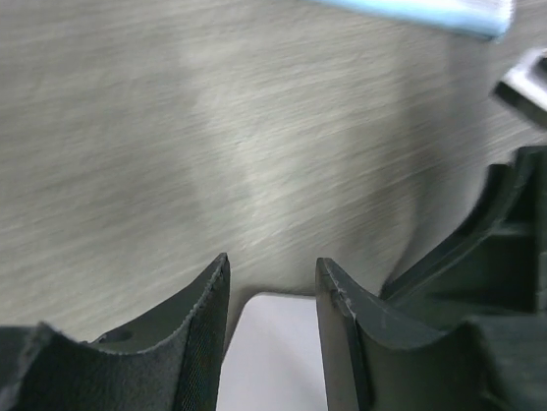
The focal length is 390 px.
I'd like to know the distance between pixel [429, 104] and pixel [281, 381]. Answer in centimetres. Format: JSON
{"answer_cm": 20.5}
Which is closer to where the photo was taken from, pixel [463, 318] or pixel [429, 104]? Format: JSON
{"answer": "pixel [463, 318]"}
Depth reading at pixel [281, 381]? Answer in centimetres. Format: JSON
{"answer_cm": 25.0}
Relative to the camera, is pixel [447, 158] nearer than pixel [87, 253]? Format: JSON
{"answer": false}
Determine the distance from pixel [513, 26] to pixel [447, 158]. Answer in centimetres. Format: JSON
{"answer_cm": 10.2}
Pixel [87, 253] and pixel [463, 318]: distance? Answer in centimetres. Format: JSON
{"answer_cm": 18.4}
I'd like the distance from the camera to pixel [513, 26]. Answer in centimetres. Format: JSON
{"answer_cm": 26.4}
